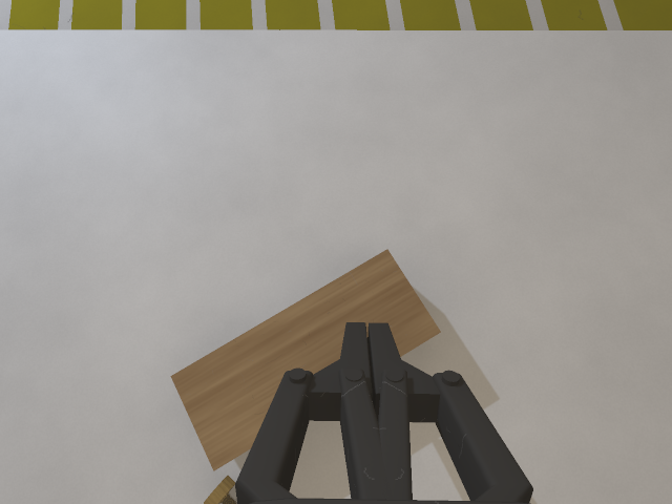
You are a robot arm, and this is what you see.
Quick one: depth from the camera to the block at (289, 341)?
15.2 cm
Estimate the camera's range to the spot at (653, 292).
17.1 cm
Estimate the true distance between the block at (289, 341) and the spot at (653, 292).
14.9 cm
